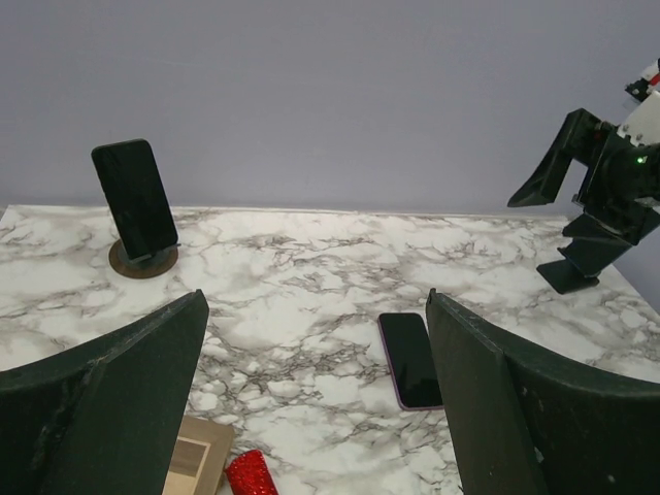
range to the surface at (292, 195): 735 millimeters
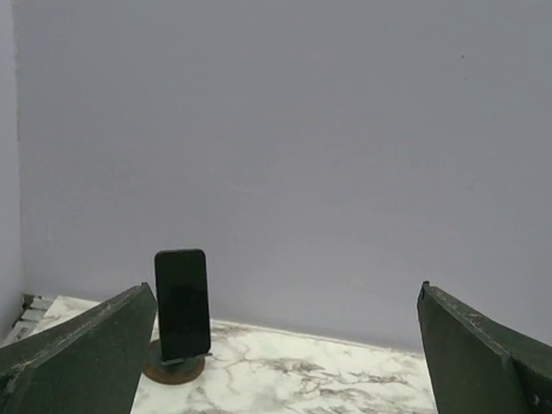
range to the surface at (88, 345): 107 millimeters
